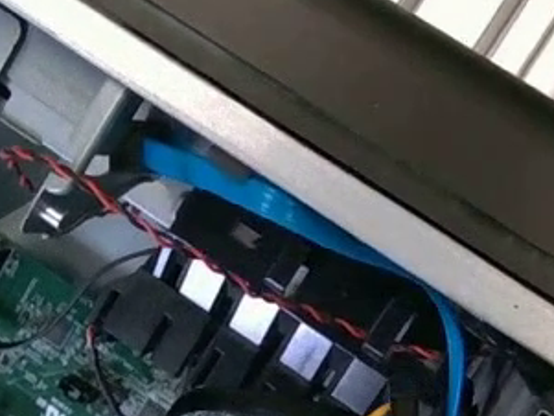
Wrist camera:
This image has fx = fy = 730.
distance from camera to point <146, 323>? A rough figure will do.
25 cm.

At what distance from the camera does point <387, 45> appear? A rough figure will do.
16 cm.

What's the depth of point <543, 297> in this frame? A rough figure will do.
15 cm.

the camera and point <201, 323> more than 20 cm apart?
Yes.

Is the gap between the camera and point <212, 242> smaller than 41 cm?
Yes.

